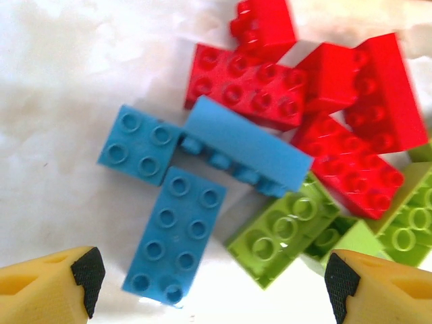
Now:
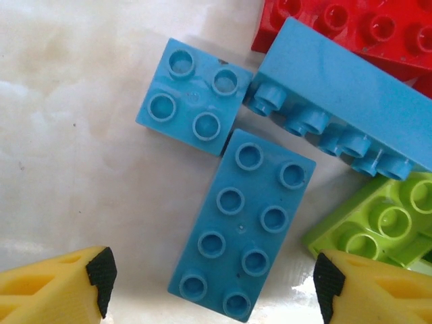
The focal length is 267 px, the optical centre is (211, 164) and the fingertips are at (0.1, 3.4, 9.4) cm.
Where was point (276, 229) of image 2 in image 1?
[200, 237]
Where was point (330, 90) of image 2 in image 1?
[229, 141]
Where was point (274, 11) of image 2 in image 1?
[194, 88]
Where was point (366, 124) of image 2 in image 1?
[254, 163]
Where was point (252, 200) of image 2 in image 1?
[182, 217]
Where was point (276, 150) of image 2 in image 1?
[198, 181]
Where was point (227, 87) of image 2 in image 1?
[163, 139]
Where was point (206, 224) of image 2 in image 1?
[150, 236]
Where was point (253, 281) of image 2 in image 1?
[185, 275]
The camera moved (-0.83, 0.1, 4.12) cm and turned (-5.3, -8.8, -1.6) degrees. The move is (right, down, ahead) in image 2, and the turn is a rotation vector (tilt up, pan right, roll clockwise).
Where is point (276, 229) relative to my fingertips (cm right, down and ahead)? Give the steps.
In image 1: (200, 237)
Lens distortion: small
Without the rotation = (200, 237) rotated by (5.3, 8.8, 1.6) degrees = (239, 212)
Parallax in x = 239 − 276 = -37 px
Pixels from centre = 239 − 211 = 28 px
Depth = (focal length × move right − pixels from centre × move ahead) ÷ parallax = (267 × (-0.83) − 28 × 4.12) ÷ (-37) = (-221.61 − 115.36) ÷ (-37) = -336.97 ÷ (-37) = 9.1 cm
Right of the camera = (x − centre x) × depth ÷ focal length = (276 − 211) × 9.1 ÷ 267 = 2.2 cm
Down from the camera = (y − centre y) × depth ÷ focal length = (229 − 164) × 9.1 ÷ 267 = 2.2 cm
Offset = (right, down, depth) − fingertips = (2.2, 2.2, 9.1) − (0.1, 3.4, 9.4) = (2.1, -1.2, -0.3) cm
Would closing now pinch that exact spot? maybe
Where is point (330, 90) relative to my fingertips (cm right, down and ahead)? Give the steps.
In image 1: (229, 141)
Lens distortion: small
Without the rotation = (229, 141) rotated by (5.3, 8.8, 1.6) degrees = (272, 116)
Parallax in x = 272 − 330 = -58 px
Pixels from centre = 272 − 211 = 61 px
Depth = (focal length × move right − pixels from centre × move ahead) ÷ parallax = (267 × (-0.83) − 61 × 4.12) ÷ (-58) = (-221.61 − 251.32) ÷ (-58) = -472.93 ÷ (-58) = 8.2 cm
Right of the camera = (x − centre x) × depth ÷ focal length = (330 − 211) × 8.2 ÷ 267 = 3.7 cm
Down from the camera = (y − centre y) × depth ÷ focal length = (90 − 164) × 8.2 ÷ 267 = -2.3 cm
Offset = (right, down, depth) − fingertips = (3.7, -2.3, 8.2) − (0.1, 3.4, 9.4) = (3.6, -5.7, -1.2) cm
Would closing now pinch that exact spot? no
